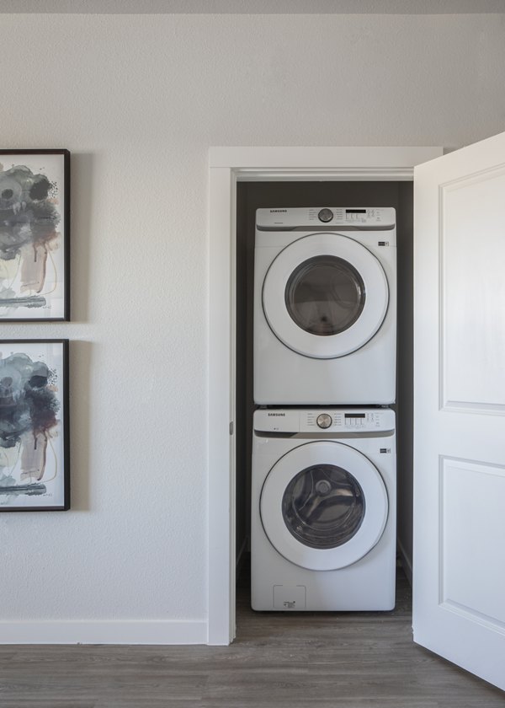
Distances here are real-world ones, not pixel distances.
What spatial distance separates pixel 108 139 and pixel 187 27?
0.54 metres

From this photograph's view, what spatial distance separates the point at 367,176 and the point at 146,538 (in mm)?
1719

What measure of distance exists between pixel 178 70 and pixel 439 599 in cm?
230

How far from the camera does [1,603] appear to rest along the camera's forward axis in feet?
7.10

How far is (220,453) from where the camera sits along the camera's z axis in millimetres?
2139

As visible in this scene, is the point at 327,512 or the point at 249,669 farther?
the point at 327,512

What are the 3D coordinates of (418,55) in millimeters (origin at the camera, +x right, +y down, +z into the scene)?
(663, -1189, 2127)

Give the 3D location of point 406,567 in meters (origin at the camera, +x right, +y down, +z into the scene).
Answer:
(0.82, 1.14, 2.85)

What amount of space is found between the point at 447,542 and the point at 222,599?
2.96 feet

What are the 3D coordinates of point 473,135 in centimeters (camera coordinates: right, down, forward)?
(88, -87, 213)

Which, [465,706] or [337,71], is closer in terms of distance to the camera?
[465,706]

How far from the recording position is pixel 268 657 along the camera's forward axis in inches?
80.9

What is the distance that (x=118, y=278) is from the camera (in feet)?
7.09

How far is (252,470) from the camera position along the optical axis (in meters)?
2.41

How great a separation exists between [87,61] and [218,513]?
189 cm

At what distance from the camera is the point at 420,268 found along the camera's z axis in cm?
209

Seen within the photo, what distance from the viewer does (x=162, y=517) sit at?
2.16 meters

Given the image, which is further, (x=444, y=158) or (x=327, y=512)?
(x=327, y=512)

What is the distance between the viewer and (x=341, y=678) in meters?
1.92

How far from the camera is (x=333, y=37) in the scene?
2129mm

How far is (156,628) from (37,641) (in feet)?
1.60
